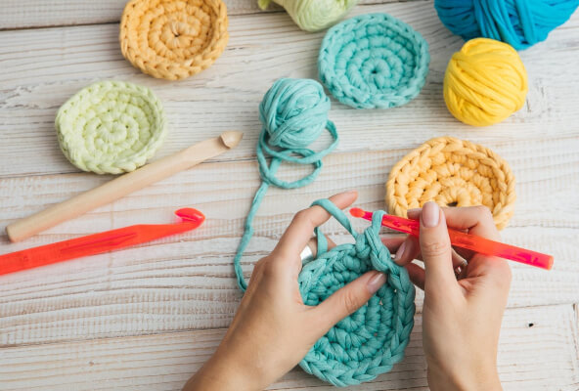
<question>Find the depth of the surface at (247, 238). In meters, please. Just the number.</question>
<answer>0.639</answer>
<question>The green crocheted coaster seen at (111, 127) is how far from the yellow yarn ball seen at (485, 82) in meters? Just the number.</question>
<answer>0.301</answer>
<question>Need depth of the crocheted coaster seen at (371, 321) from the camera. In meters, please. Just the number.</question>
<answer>0.595</answer>
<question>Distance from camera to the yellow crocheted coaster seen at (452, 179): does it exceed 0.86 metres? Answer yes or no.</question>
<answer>No.</answer>
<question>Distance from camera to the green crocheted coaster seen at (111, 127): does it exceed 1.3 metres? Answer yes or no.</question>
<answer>No.</answer>
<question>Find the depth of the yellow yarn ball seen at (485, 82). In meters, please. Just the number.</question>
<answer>0.633</answer>
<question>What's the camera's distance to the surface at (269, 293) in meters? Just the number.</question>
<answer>0.552</answer>
